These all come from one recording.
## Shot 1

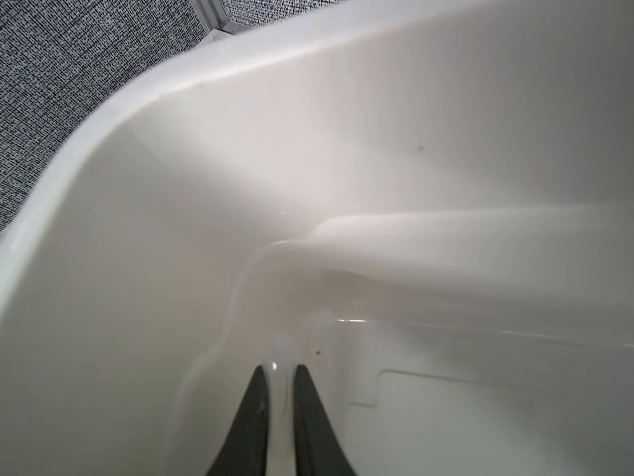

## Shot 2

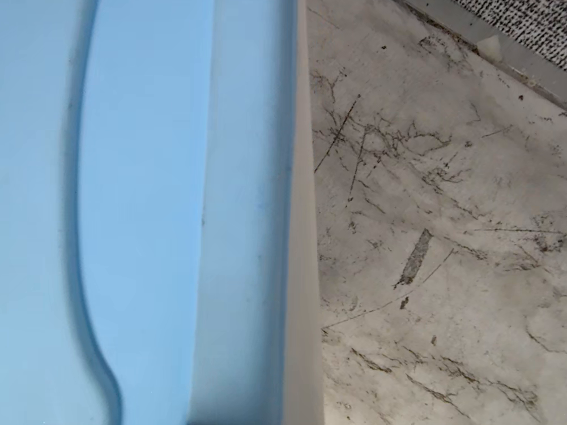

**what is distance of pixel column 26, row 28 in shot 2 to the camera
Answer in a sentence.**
Seen from the camera, pixel column 26, row 28 in shot 2 lies at a depth of 11.9cm.

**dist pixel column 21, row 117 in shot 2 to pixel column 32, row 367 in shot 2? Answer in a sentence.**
The segment joining pixel column 21, row 117 in shot 2 and pixel column 32, row 367 in shot 2 has a length of 7.2cm.

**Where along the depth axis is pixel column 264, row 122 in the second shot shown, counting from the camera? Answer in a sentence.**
Pixel column 264, row 122 in the second shot shown appears at a camera distance of 10.4cm.

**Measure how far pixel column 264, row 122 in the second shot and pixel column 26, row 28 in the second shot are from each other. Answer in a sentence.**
A straight line from pixel column 264, row 122 in the second shot to pixel column 26, row 28 in the second shot would be 8.8cm long.

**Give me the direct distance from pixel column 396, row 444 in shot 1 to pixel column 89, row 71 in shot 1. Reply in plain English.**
Straight-line distance, pixel column 396, row 444 in shot 1 to pixel column 89, row 71 in shot 1: 59.7cm.

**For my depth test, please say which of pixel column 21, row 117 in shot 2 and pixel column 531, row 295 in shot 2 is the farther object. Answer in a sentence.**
Of pixel column 21, row 117 in shot 2 and pixel column 531, row 295 in shot 2, the one with the larger depth is pixel column 531, row 295 in shot 2.

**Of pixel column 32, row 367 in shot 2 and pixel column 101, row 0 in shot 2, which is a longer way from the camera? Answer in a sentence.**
In terms of distance to the camera, between pixel column 32, row 367 in shot 2 and pixel column 101, row 0 in shot 2 the larger belongs to pixel column 101, row 0 in shot 2.

